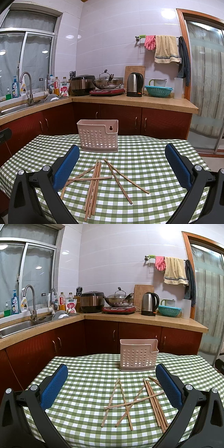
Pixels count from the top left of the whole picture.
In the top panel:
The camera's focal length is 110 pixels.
How far away does the green checked tablecloth at (147, 155) sit from the point where this was shot (centimeters)? Digits only.
44.1
Estimate the distance between the camera and the empty pink perforated utensil holder at (98, 137). Use centimeters. Digits only.
46.1
Report the depth value at the spot at (88, 157). Use centimeters. Digits only.
44.6
closest to cam between the spot at (69, 58) and the spot at (143, 70)?
spot at (143, 70)
Looking at this photo, would you say the spot at (80, 140) is nearer to the camera than the spot at (162, 46)? (Y/N)
Y
